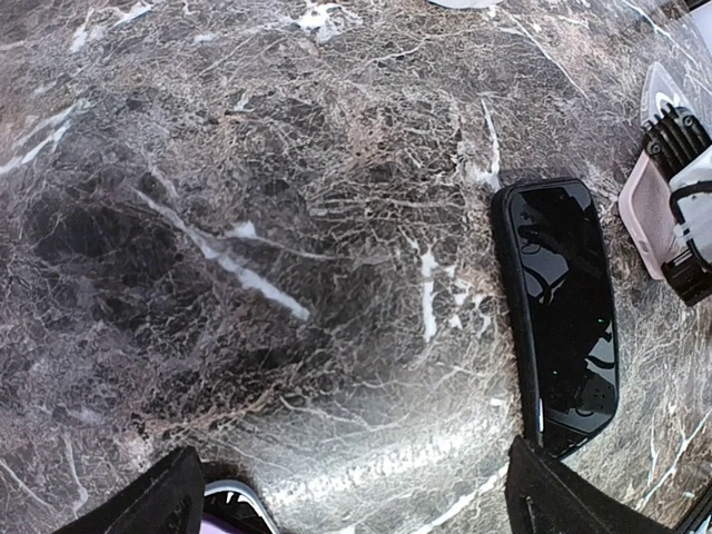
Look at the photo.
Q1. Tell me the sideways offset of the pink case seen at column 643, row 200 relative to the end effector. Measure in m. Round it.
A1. right: 0.21

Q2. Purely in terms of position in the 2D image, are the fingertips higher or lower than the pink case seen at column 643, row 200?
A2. lower

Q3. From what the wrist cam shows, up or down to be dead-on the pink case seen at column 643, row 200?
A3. up

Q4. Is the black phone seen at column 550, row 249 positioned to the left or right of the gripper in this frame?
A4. right

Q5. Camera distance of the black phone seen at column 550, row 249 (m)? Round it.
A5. 0.17

